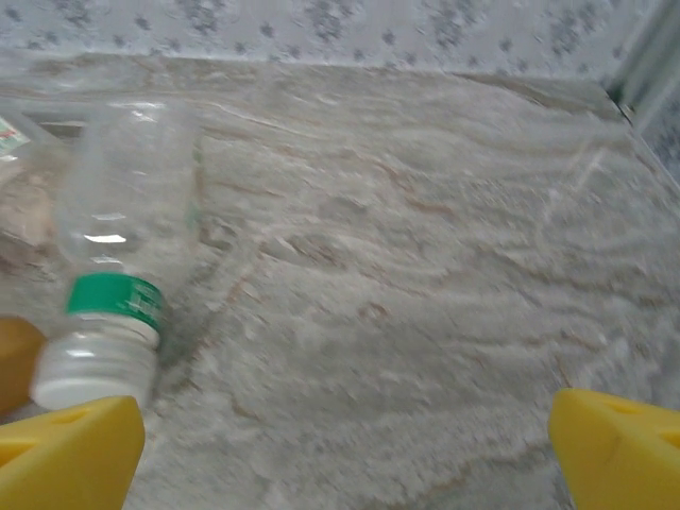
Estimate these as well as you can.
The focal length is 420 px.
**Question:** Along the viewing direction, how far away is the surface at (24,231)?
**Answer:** 23 centimeters

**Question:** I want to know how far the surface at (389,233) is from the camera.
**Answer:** 26 centimeters

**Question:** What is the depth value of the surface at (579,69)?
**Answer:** 42 centimeters

